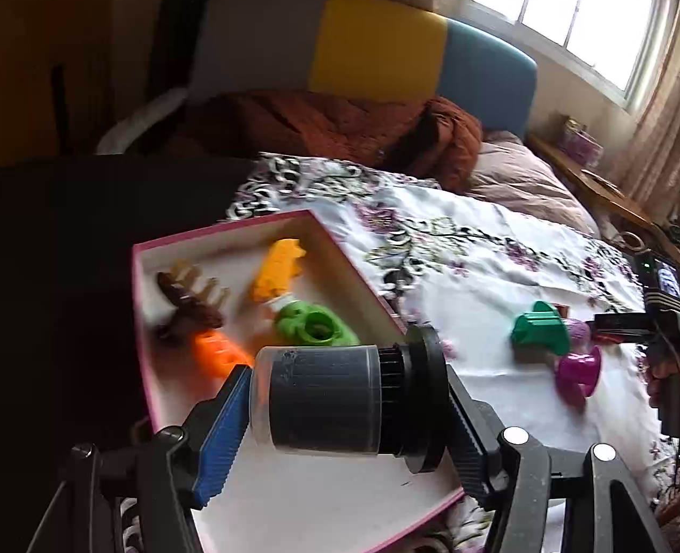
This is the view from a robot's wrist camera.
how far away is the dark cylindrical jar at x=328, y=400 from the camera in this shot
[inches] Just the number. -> 4.0
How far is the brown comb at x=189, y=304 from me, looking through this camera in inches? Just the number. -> 8.5
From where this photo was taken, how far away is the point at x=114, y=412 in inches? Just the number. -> 7.5
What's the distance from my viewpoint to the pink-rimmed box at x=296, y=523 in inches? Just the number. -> 6.5
